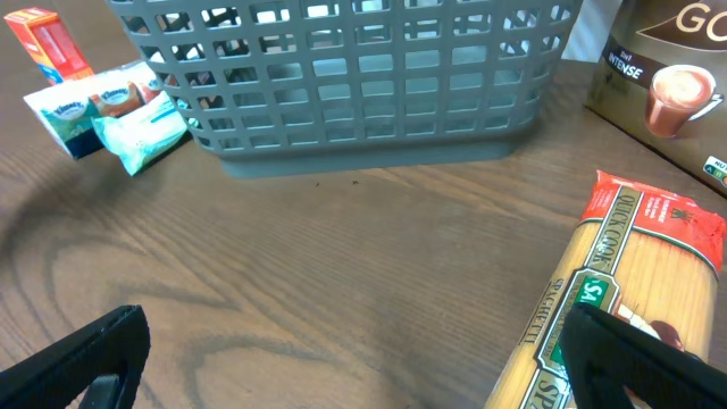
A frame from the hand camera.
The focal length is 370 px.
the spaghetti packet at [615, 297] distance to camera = 21.9 centimetres
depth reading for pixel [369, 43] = 28.0 centimetres
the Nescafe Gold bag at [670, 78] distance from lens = 31.6 centimetres
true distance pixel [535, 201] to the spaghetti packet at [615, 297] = 12.3 centimetres
